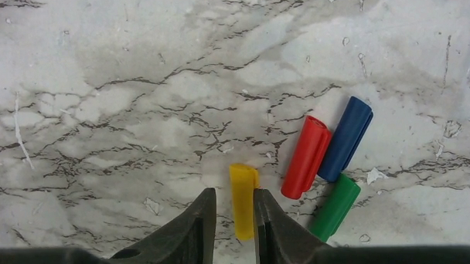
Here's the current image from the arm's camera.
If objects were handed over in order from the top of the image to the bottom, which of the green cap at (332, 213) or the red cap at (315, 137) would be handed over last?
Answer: the green cap
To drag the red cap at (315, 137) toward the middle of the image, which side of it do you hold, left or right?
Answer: left
